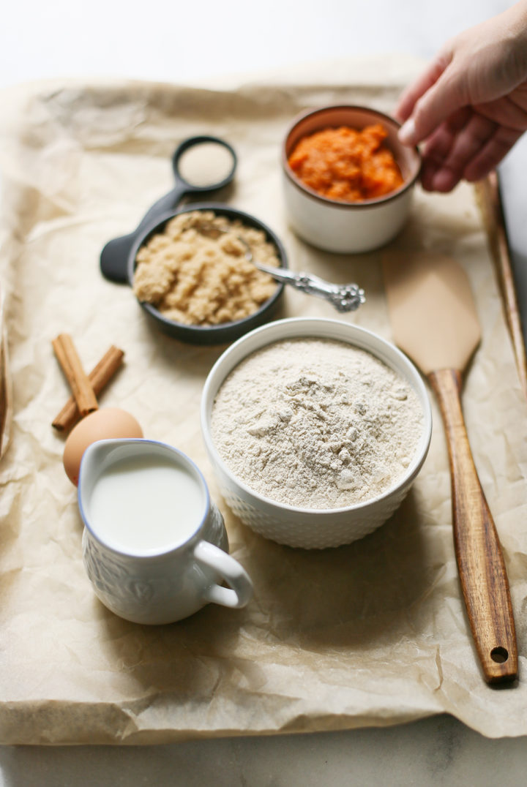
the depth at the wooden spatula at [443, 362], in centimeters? ~59.3 cm
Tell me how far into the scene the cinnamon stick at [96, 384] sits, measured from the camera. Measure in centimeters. ~59.2 cm
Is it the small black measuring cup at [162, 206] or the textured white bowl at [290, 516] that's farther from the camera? the small black measuring cup
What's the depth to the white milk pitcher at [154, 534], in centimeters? ~46.9 cm
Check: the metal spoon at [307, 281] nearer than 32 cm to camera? nope
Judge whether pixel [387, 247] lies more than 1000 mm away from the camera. nope
